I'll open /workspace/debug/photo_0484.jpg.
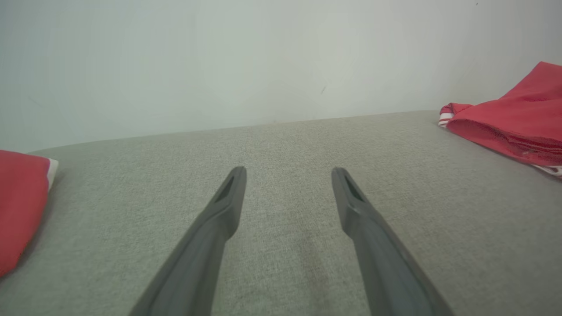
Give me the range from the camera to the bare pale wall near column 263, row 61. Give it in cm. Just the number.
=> 44.1
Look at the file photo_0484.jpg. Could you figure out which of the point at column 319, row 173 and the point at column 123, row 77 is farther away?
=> point at column 123, row 77
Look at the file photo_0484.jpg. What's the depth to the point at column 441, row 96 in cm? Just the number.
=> 59.0
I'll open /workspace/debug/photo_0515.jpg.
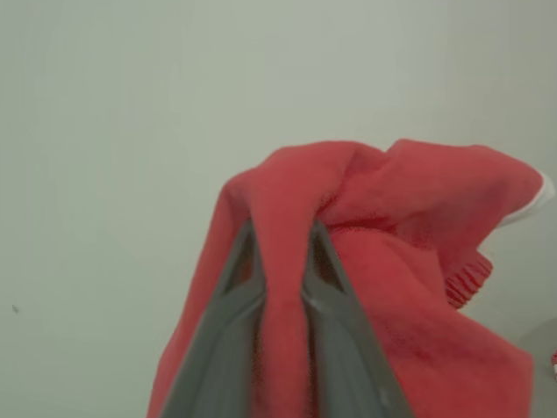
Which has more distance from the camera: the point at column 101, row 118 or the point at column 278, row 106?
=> point at column 278, row 106
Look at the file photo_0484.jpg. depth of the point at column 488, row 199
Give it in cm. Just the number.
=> 18.2
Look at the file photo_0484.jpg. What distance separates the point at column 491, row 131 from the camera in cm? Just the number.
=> 25.1
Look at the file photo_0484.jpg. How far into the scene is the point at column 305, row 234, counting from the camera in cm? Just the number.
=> 15.2
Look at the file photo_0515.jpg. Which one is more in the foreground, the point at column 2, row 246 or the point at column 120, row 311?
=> point at column 2, row 246
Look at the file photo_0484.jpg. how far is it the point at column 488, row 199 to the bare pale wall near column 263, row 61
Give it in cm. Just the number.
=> 42.3
